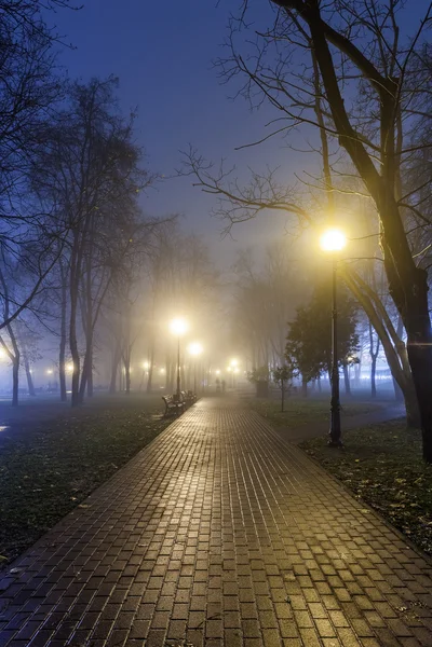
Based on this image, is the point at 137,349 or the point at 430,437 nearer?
the point at 430,437

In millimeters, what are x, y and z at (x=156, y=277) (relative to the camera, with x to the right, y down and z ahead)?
(-5269, -4035, 37500)

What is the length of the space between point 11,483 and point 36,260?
8.04 meters

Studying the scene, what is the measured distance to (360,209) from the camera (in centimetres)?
1803

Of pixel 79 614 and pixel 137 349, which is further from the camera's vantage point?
pixel 137 349

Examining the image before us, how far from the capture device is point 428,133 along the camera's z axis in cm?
1339

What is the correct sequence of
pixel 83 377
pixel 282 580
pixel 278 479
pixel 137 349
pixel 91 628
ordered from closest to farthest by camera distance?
pixel 91 628, pixel 282 580, pixel 278 479, pixel 83 377, pixel 137 349

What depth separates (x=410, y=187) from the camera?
48.0 feet

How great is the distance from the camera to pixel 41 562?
4062 mm

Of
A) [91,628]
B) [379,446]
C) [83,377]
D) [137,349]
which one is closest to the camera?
[91,628]

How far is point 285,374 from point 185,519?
18.5 m

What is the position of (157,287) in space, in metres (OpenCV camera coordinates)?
(-5.21, -3.20, 37.78)

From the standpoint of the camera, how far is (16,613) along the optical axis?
10.5ft

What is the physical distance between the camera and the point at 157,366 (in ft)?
245

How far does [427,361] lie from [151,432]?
8.46m

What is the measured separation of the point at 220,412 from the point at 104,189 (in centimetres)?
1170

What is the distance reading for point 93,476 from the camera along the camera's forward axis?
770cm

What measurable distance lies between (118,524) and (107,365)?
6534cm

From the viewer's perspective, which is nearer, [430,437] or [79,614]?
[79,614]

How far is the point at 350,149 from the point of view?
8594 millimetres

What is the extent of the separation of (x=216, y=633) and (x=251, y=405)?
22647 millimetres

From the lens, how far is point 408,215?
15.8 meters

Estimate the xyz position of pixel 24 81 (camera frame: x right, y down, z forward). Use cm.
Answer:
(-355, -449, 791)
